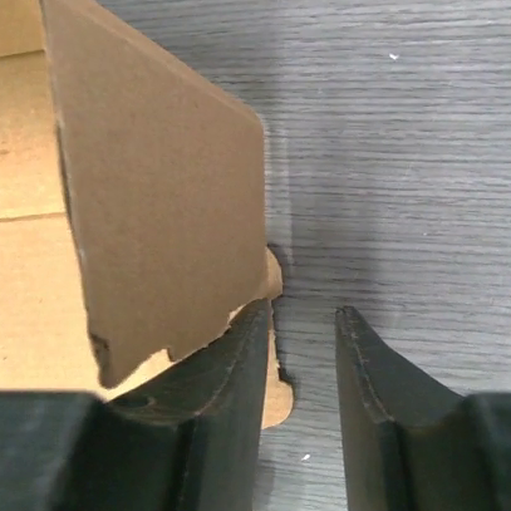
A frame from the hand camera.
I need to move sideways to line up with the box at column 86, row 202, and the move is 3.1 cm left.
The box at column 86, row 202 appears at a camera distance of 7.4 cm.
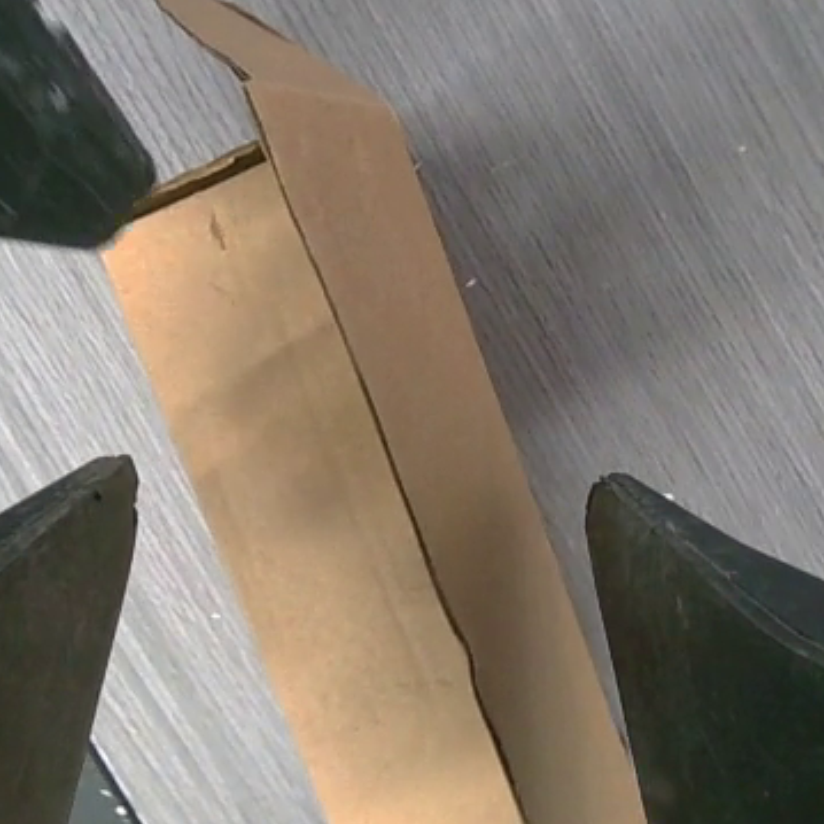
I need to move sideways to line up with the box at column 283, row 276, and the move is 1.3 cm left.
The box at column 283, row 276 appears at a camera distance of 15.6 cm.
